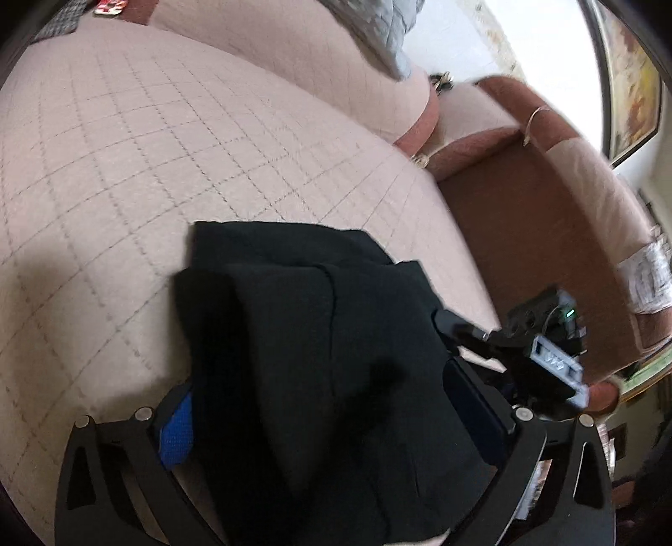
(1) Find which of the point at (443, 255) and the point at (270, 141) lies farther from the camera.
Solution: point at (443, 255)
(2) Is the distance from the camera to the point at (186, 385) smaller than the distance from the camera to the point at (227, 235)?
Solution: Yep.
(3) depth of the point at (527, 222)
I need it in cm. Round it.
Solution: 53
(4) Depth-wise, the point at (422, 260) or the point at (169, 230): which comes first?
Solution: point at (169, 230)
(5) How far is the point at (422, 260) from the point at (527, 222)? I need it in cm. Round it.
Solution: 47
